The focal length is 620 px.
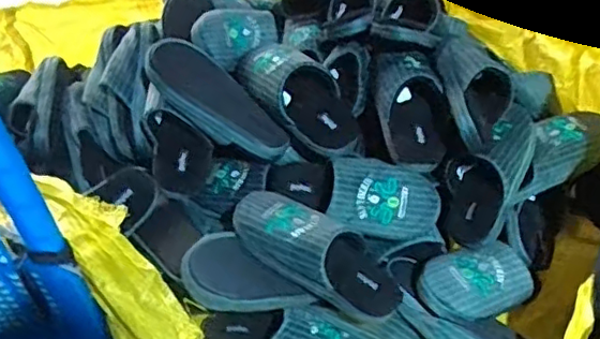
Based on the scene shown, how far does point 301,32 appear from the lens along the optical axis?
114.3 centimetres

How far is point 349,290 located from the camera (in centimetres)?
85.7

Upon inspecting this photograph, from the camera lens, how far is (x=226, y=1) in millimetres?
1177

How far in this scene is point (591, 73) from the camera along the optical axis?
42.18 inches

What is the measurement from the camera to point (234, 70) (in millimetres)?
1058

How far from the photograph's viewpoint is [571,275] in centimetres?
98.2

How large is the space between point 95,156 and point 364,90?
0.46 metres

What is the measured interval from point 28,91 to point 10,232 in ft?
1.24

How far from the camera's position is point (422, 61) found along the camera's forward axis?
1.00m

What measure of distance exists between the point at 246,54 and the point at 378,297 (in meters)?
0.47

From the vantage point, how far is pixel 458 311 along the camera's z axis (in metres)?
0.85

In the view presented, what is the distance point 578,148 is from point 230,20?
1.919ft

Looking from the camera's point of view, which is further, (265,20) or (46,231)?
(265,20)

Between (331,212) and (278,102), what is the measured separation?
190 mm

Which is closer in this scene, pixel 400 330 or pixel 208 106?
pixel 400 330

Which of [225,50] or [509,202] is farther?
[225,50]

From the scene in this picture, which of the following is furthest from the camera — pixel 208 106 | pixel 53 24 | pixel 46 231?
pixel 53 24

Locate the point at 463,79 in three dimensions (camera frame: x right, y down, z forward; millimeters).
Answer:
(238, -130, 910)

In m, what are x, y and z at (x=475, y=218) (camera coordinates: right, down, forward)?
(0.271, 0.075, 0.967)

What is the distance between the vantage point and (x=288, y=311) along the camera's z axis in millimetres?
892

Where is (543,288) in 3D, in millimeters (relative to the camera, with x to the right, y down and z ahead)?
(390, 190, 1000)

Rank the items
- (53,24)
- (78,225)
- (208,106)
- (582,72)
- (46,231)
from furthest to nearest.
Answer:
(53,24) → (582,72) → (208,106) → (78,225) → (46,231)

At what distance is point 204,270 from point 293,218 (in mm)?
143
